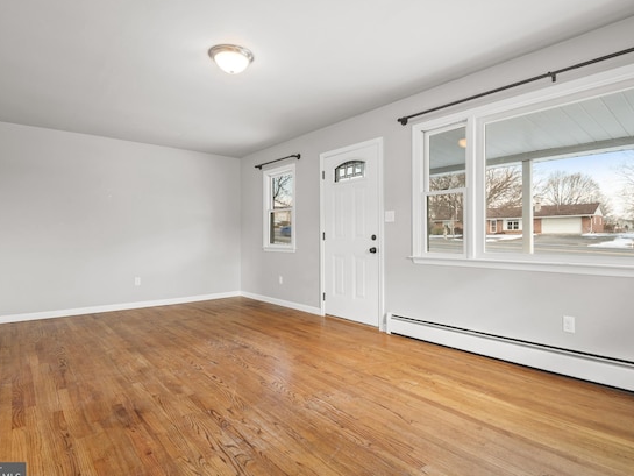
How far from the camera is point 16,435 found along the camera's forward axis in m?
1.91

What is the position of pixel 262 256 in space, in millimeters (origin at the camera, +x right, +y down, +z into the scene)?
(-925, 315, 6101)

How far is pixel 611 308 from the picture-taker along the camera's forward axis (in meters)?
2.52

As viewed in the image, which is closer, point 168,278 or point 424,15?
point 424,15

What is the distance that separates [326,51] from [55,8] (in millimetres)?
1839

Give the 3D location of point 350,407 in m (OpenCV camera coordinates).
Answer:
(0.21, 1.04, 2.22)

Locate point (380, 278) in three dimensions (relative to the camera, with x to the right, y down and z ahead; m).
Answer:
(0.72, 0.46, 4.08)

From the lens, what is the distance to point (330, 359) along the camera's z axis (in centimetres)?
312

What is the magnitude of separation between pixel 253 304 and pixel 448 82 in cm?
410

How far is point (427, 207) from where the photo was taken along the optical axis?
371cm

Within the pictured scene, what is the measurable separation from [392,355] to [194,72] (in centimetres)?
306

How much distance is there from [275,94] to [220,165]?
9.84 feet

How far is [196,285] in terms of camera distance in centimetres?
611

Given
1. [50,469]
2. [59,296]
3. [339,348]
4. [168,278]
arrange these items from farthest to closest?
[168,278] > [59,296] > [339,348] > [50,469]

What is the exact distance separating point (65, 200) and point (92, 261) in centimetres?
89

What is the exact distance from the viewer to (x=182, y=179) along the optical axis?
5982mm

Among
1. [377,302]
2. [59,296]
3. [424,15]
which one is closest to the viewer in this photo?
[424,15]

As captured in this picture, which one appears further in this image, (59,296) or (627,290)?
(59,296)

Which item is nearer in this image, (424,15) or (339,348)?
(424,15)

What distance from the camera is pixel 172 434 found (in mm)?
1924

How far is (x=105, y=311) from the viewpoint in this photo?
5.18 metres

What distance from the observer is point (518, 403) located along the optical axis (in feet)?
7.43

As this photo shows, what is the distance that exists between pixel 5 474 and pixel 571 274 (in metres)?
3.56
